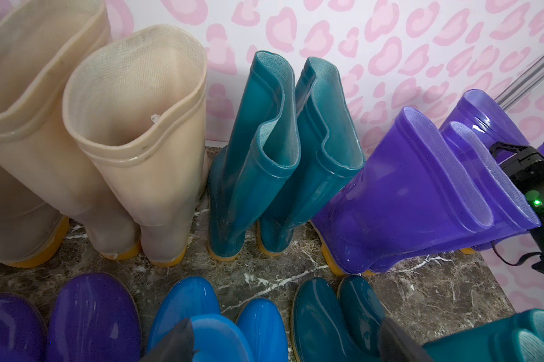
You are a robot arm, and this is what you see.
[request] Suppose the robot wants the purple boot near (412, 204) to leave its view as fast as possible. Should it rotate the camera right or left?
1. left
2. right
[reply] 1. left
[request] With the camera's leftward direction counted as positive, is the sideways correction the gripper needs to line up with the purple boot near (412, 204) negative or positive?
1. positive
2. negative
[reply] 2. negative
